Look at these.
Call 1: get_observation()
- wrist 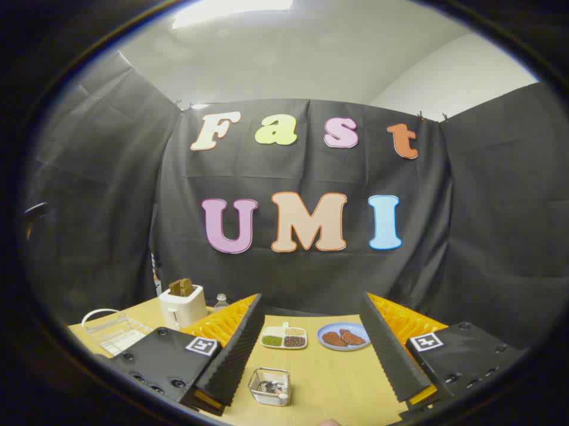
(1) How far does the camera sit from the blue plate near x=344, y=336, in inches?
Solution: 21.2 in
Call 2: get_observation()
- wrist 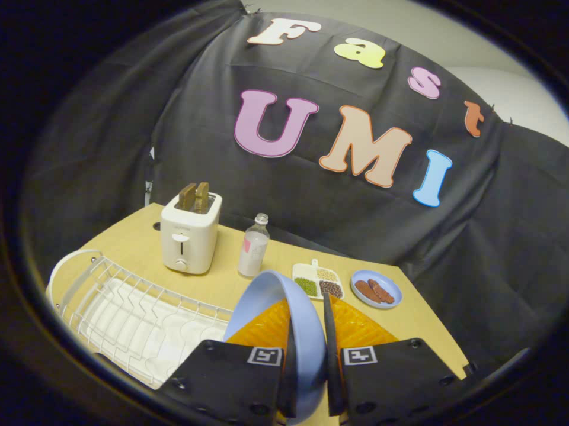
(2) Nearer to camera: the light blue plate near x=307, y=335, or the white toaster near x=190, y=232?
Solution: the light blue plate
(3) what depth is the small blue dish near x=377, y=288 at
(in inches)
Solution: 22.0 in
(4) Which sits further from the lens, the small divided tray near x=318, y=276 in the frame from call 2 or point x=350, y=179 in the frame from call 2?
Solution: point x=350, y=179 in the frame from call 2
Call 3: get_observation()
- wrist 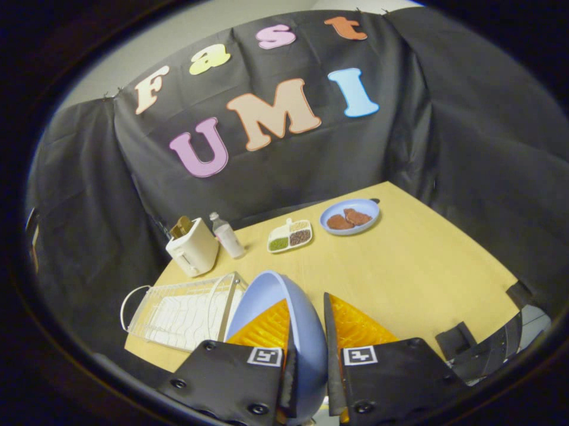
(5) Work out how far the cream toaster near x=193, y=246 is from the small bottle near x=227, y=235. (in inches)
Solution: 5.4 in
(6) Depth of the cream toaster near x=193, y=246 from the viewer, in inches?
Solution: 24.7 in
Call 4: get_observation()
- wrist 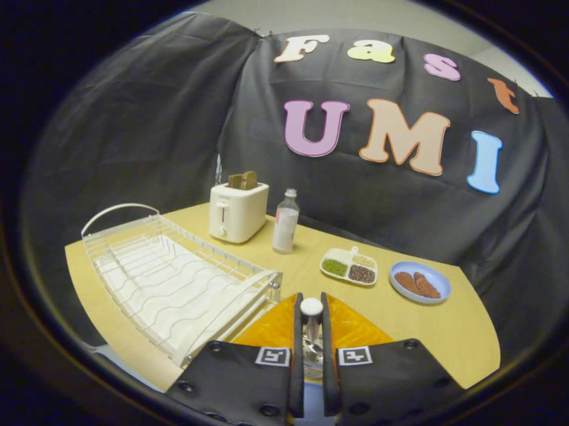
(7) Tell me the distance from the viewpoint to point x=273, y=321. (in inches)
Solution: 3.9 in
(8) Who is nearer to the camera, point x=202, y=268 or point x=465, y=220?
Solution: point x=202, y=268
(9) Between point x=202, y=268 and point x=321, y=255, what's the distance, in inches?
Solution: 13.3 in
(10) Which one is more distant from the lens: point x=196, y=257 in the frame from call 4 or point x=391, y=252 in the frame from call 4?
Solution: point x=391, y=252 in the frame from call 4
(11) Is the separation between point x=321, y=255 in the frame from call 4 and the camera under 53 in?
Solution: yes
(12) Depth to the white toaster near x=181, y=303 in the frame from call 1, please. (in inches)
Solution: 20.3 in
